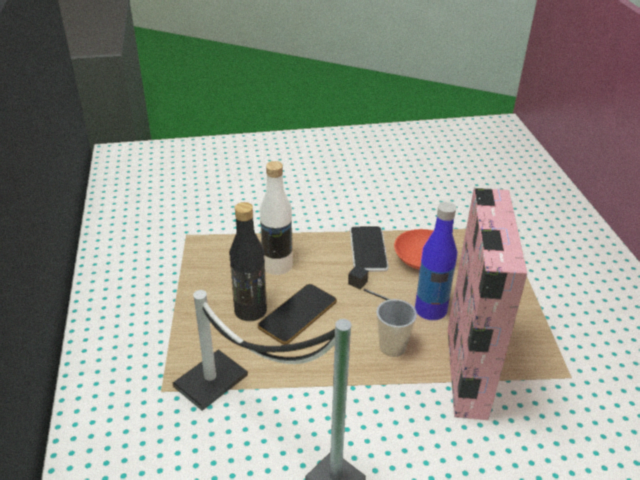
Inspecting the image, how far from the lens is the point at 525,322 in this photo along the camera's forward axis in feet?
4.071

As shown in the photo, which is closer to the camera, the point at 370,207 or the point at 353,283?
the point at 353,283

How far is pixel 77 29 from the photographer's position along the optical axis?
7.476 feet

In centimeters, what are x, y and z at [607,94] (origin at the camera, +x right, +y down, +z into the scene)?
(60.1, -30.4, 143.5)

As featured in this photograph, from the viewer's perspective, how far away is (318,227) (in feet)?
4.778

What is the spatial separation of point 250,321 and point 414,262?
353 millimetres

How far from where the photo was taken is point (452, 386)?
1.112 meters

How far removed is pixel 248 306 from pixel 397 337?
269 millimetres

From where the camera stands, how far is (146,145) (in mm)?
1711

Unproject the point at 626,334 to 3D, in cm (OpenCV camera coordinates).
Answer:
(54.6, 16.8, 122.3)

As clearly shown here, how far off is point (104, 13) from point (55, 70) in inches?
43.81

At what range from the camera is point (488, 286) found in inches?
35.48

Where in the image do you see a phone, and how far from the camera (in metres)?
(296,314), 1.236 metres

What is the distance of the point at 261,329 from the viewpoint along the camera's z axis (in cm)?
120.8

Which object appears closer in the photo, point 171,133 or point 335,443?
point 335,443

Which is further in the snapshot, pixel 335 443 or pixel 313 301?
pixel 313 301

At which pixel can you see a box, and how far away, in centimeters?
(484, 302), 91.9 centimeters

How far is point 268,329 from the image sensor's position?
1206 mm

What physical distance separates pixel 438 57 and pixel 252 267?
8.677ft
